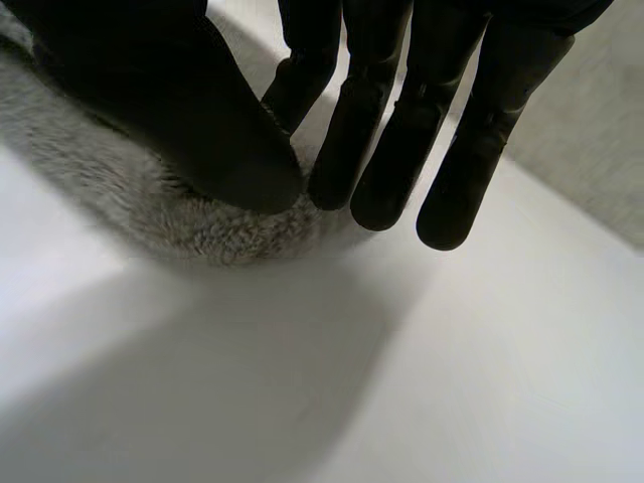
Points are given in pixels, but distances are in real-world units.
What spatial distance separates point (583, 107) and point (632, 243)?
0.192 meters

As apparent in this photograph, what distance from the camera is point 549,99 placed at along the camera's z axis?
52.5cm

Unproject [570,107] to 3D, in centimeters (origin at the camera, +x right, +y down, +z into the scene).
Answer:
(33.1, -17.2, 51.6)

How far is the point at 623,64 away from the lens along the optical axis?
1.559 feet

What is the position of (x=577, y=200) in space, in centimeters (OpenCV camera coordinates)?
(35.7, -5.2, 54.2)

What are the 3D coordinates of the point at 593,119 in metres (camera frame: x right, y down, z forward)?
(0.355, -0.154, 0.507)

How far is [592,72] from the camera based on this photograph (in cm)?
49.3

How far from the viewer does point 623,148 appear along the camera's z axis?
1.638ft

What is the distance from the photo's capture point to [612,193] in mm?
519

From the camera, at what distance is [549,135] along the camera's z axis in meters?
0.538

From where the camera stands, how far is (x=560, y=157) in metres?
0.538

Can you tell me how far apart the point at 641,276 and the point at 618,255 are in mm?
34

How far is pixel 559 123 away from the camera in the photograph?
1.730 feet

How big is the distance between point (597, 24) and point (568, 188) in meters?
0.203

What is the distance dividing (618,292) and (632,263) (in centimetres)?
11.7

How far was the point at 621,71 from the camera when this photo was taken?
478mm
